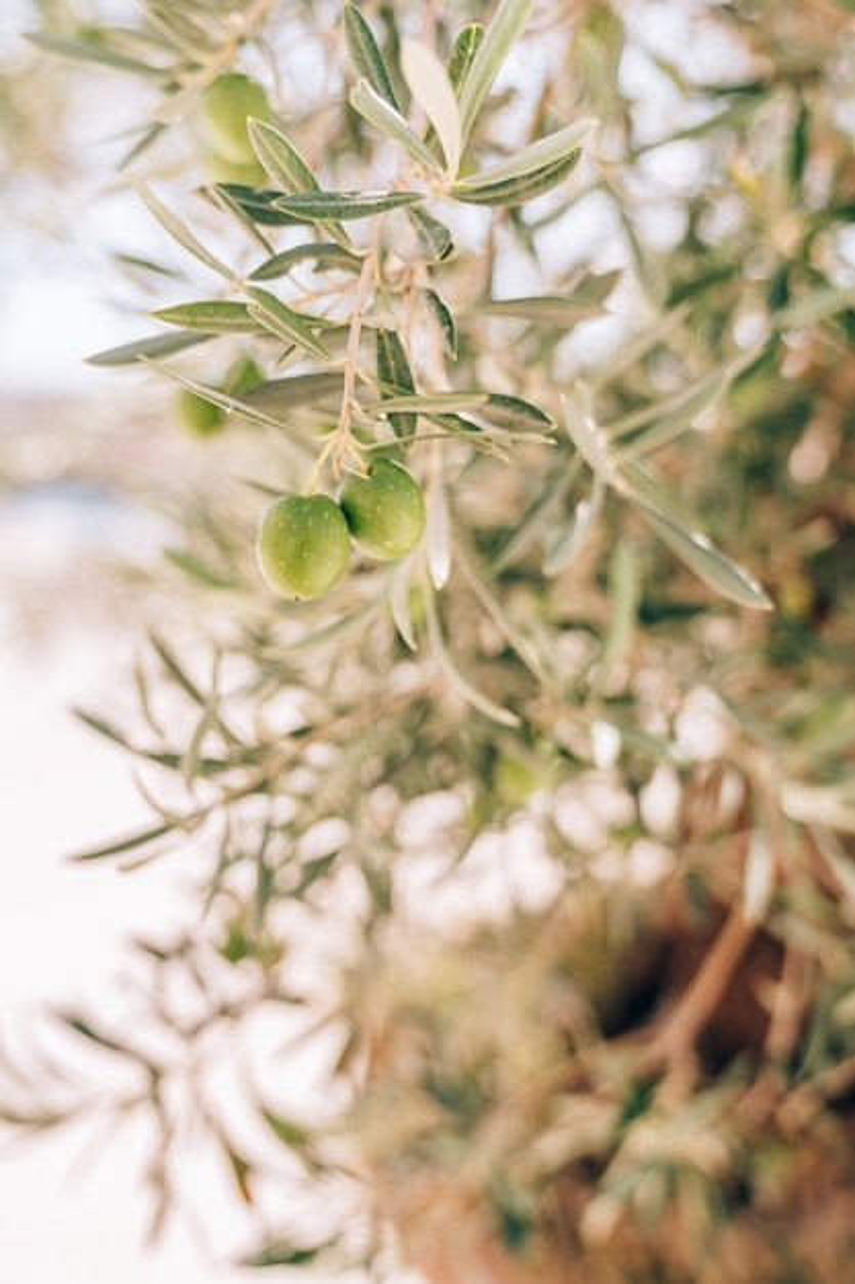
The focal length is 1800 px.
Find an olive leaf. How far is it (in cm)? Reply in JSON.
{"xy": [691, 542], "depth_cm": 44.4}
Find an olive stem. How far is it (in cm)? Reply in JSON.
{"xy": [353, 351], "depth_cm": 35.2}
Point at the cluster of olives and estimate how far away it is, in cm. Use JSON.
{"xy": [337, 526], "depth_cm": 38.0}
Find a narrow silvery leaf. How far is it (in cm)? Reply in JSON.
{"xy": [220, 398], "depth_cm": 34.3}
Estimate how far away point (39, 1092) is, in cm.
63.4
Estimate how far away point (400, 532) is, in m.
0.379
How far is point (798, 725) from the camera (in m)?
0.580
